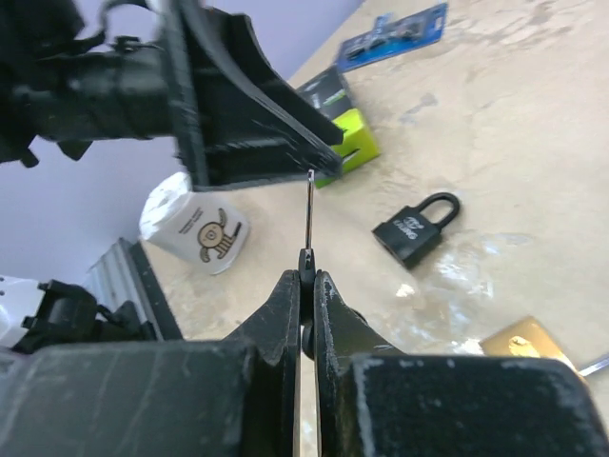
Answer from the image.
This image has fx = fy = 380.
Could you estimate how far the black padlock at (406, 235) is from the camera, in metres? Around 0.366 metres.
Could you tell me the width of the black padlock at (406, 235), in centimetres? About 5.0 centimetres, judging by the image.
